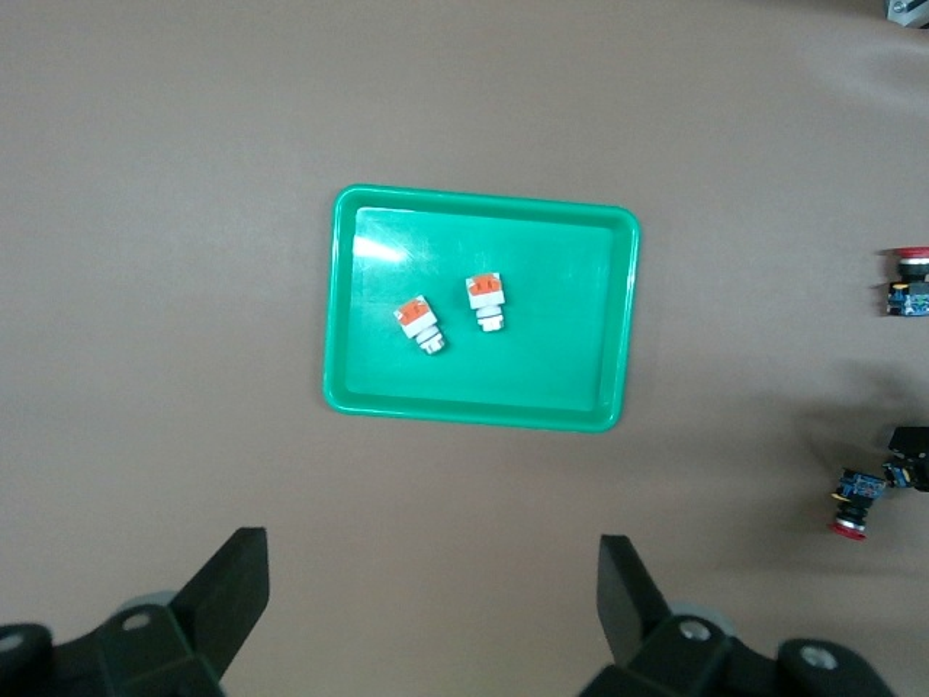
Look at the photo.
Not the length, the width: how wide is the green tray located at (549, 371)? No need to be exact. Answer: Looks like 34 centimetres.
